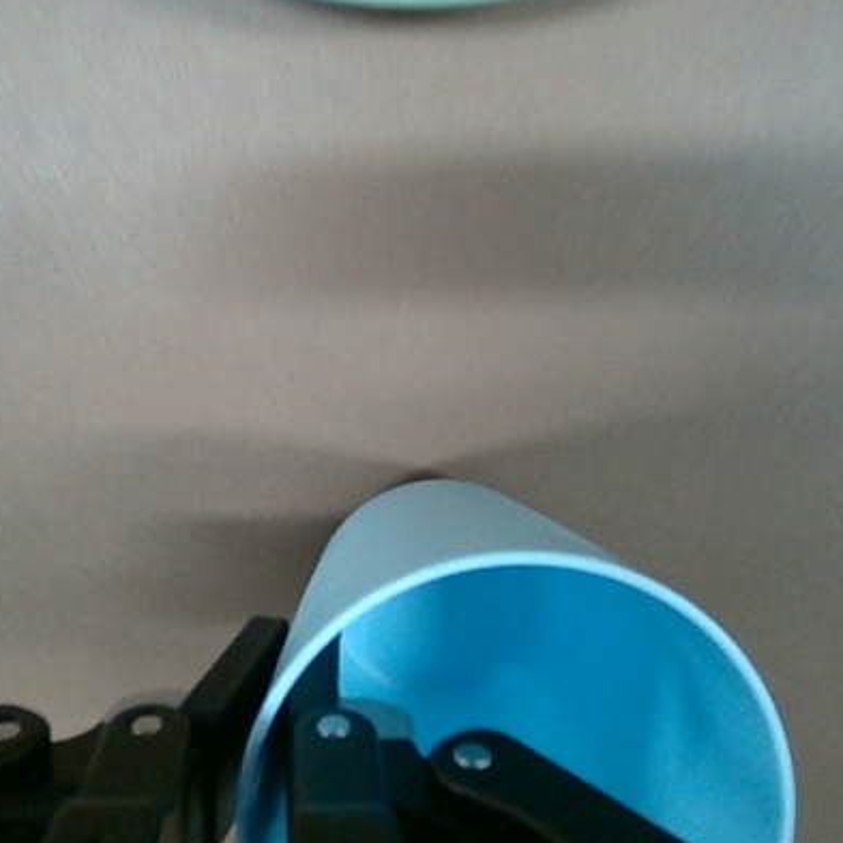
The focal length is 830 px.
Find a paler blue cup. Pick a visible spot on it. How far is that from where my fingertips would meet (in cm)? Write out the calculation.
Where the fingertips would meet: pixel (282, 694), depth ≈ 16.4 cm
Paler blue cup: pixel (472, 616), depth ≈ 20.4 cm
Ahead = object depth - fingertip depth = 20.4 - 16.4 = 4.0 cm
Right of the fingertips ≈ 4.4 cm
Down from the fingertips ≈ -0.4 cm
Total distance = √(ahead² + right² + down²) = √(4.0² + 4.4² + (-0.4)²) = 6.0 cm
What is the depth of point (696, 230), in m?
0.185
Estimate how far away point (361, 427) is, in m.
0.199
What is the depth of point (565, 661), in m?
0.187
